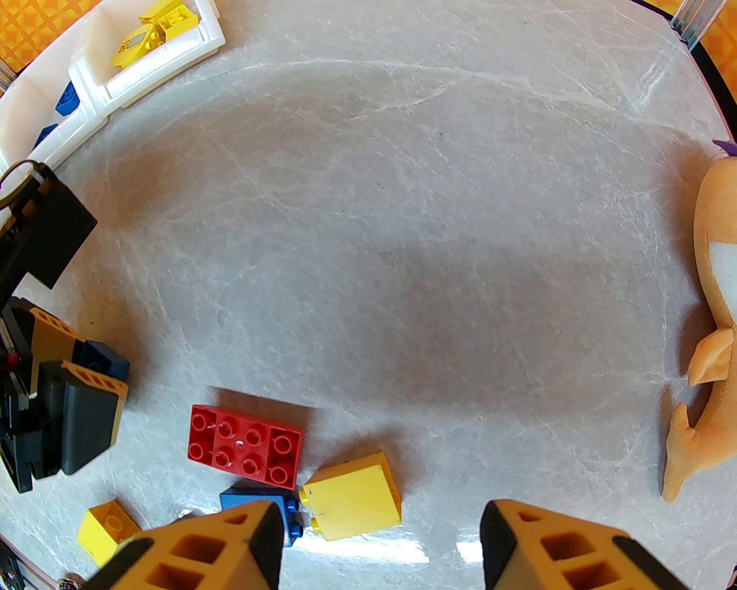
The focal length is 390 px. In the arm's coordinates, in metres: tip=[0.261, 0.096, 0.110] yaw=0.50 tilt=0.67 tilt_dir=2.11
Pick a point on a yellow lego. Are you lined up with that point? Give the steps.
Yellow lego: pixel (352, 495)
Where the gripper would land, going straight down: (383, 450)
Offset right in the image ≈ -0.014 m
Offset up in the image ≈ -0.019 m
Image right, in the arm's axes = (cos(yaw), sin(yaw)) = (cos(0.50), sin(0.50)) = (0.878, 0.479)
Image up, in the arm's axes = (-sin(yaw), cos(yaw)) = (-0.479, 0.878)
Move = offset right * image right + offset up * image up = -0.014 * (0.878, 0.479) + (-0.019) * (-0.479, 0.878) = (-0.003, -0.023) m
New position = tip + move = (0.261, 0.096) + (-0.003, -0.023) = (0.258, 0.073) m
Length of the move = sqrt((-0.003)^2 + (-0.023)^2) = 0.023 m
Lined up (within 0.02 m)? 0.023 >= 0.02, so no
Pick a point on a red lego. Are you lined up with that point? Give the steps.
Red lego: pixel (244, 446)
Where the gripper would land, going straight down: (383, 450)
Offset right in the image ≈ -0.070 m
Offset up in the image ≈ 0.001 m
Image right, in the arm's axes = (cos(yaw), sin(yaw)) = (cos(0.50), sin(0.50)) = (0.878, 0.479)
Image up, in the arm's axes = (-sin(yaw), cos(yaw)) = (-0.479, 0.878)
Move = offset right * image right + offset up * image up = -0.070 * (0.878, 0.479) + 0.001 * (-0.479, 0.878) = (-0.062, -0.033) m
New position = tip + move = (0.261, 0.096) + (-0.062, -0.033) = (0.199, 0.063) m
Length of the move = sqrt((-0.062)^2 + (-0.033)^2) = 0.070 m
Lined up (within 0.02 m)? 0.070 >= 0.02, so no
